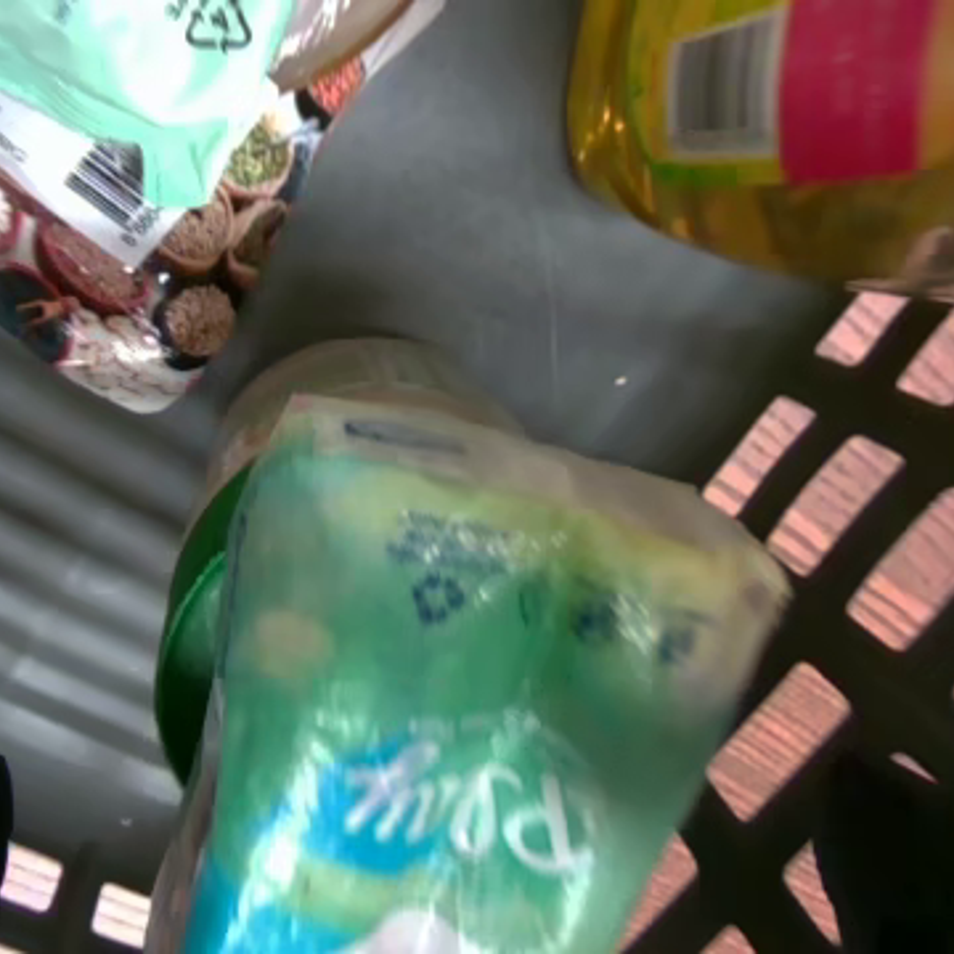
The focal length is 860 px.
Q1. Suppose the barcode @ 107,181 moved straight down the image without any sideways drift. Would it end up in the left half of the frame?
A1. Yes

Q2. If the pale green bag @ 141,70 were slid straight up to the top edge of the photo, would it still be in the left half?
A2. Yes

